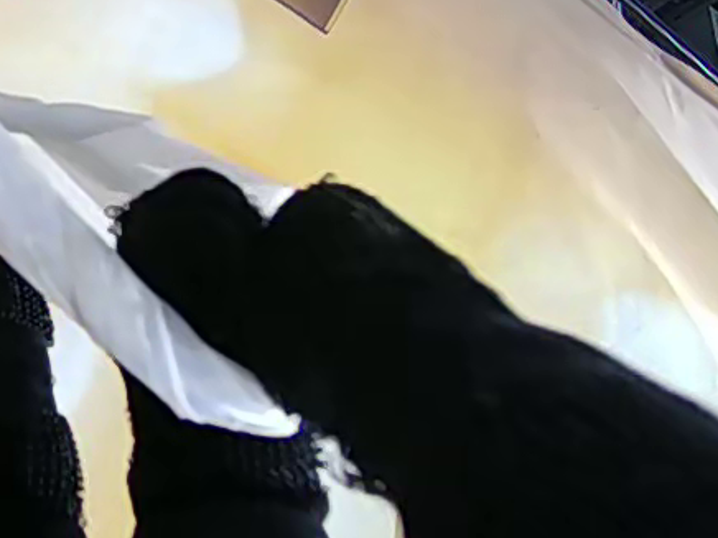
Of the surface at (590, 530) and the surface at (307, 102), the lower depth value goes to the surface at (590, 530).
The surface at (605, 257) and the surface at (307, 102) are 26.5 cm apart.
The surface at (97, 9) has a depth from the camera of 59.3 cm.
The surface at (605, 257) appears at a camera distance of 78.0 cm.
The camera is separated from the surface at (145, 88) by 59.0 cm.
